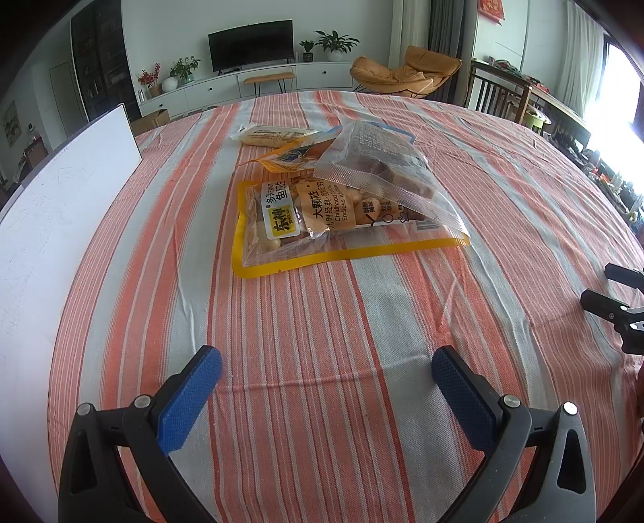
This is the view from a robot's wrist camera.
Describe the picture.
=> A robot gripper with blue pads reaches over a red-and-grey striped cloth holding some plastic packages, with a living room containing a TV, plants and a tan chair behind.
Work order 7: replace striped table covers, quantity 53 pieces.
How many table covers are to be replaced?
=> The work order lists 53 pieces.
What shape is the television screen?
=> The television screen is rectangular.
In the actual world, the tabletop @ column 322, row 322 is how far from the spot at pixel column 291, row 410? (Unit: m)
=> 0.047 m
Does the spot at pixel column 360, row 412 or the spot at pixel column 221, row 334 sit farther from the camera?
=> the spot at pixel column 221, row 334
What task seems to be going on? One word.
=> Grasping
